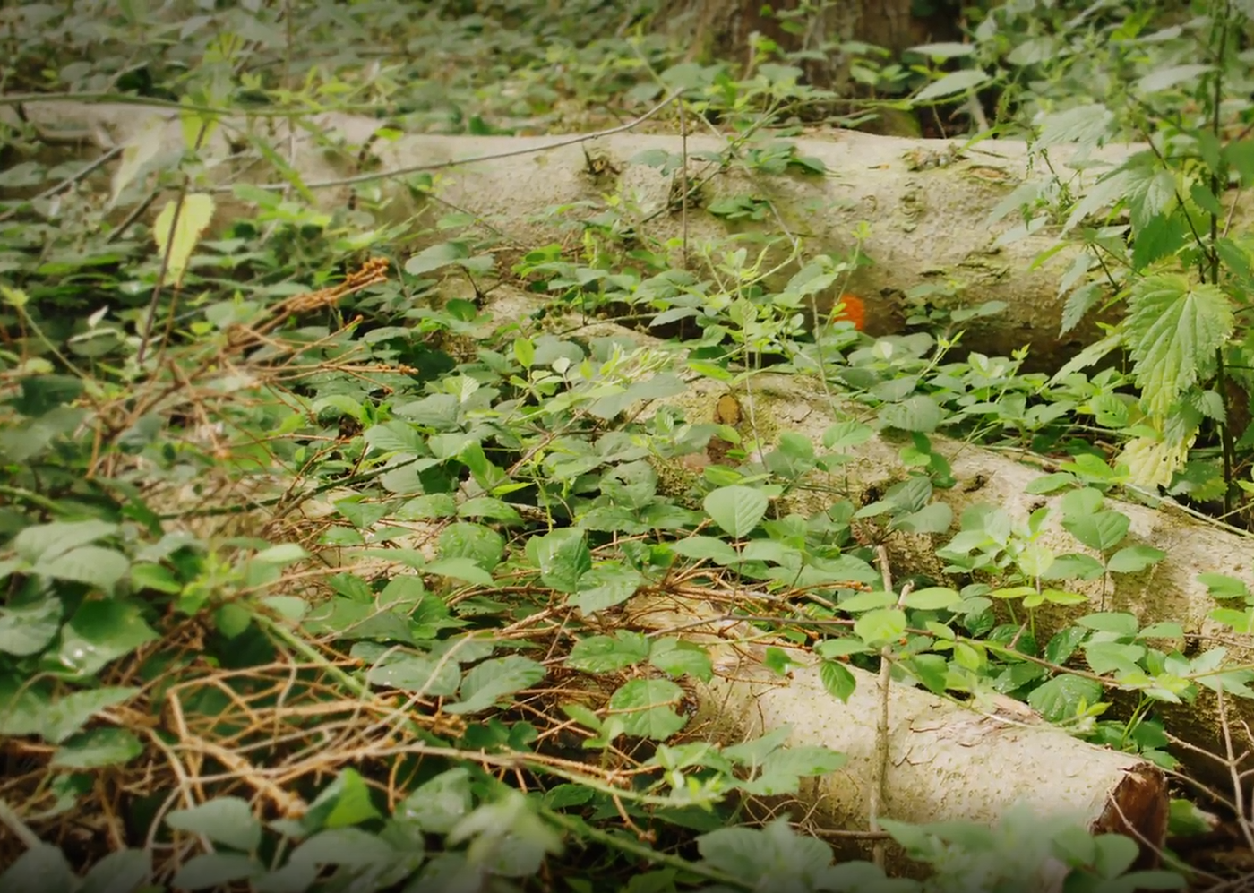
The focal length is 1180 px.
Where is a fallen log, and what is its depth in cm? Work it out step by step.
Pixel: (912, 749)
Edges: (630, 617), (1163, 832)
Size in pixels = √((1163 - 630)² + (832 - 617)²) = 575 px
Actual size ≈ 43.4 cm
Distance from the camera = focal length × actual size / size in pixels = 1180 × 43.4 / 575 = 89.1 cm
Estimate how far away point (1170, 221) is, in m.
1.05
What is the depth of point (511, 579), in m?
0.98
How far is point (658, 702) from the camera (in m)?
0.84
